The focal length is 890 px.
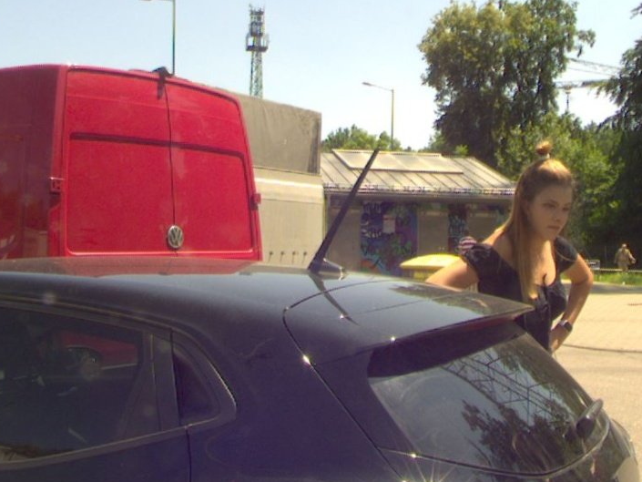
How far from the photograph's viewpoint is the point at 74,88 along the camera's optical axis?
16.6 ft

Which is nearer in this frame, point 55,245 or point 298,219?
point 55,245

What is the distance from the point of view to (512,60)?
6344cm

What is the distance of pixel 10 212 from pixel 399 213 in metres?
25.1

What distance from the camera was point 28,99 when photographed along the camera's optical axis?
510 centimetres

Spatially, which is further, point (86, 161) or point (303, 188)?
point (303, 188)

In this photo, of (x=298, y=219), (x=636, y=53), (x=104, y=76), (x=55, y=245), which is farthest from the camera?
(x=636, y=53)

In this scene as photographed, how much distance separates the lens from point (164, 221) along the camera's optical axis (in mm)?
5481

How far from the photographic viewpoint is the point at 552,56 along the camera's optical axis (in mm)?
63243

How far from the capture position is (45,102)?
5.02 meters

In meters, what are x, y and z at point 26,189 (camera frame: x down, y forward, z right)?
(-0.28, 4.99, -1.64)

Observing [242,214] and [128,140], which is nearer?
[128,140]

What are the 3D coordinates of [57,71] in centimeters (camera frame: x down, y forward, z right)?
(-92, 504, -148)

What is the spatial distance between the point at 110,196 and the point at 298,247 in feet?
13.6

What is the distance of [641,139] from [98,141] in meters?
49.9

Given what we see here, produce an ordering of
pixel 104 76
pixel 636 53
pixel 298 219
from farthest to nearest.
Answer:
pixel 636 53
pixel 298 219
pixel 104 76

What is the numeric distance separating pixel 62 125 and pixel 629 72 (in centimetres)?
5557

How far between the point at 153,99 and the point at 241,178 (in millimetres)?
902

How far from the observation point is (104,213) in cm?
515

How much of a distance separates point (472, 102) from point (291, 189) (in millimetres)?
57021

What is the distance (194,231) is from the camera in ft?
18.7

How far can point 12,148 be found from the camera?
16.8 feet

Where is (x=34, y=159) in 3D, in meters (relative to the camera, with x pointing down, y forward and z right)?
(-0.43, 5.00, -1.61)
